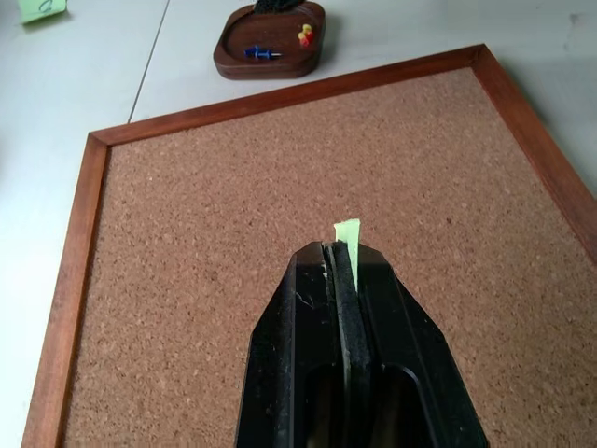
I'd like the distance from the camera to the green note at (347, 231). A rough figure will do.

About 9 cm

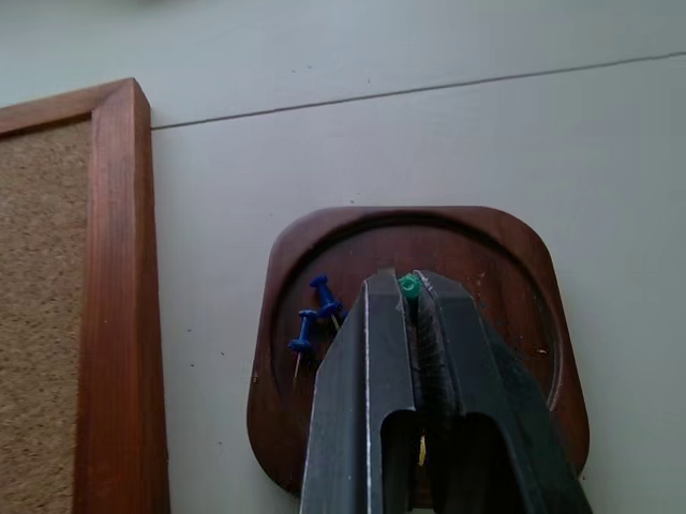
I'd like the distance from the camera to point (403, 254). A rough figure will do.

About 14 cm

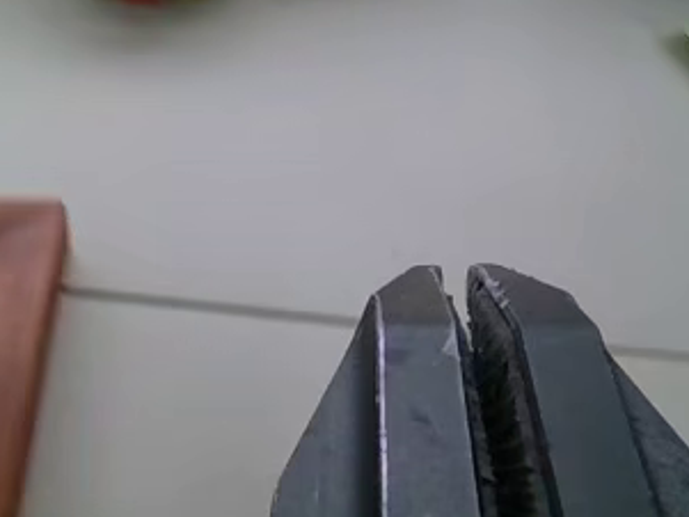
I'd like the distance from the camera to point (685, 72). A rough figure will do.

About 33 cm

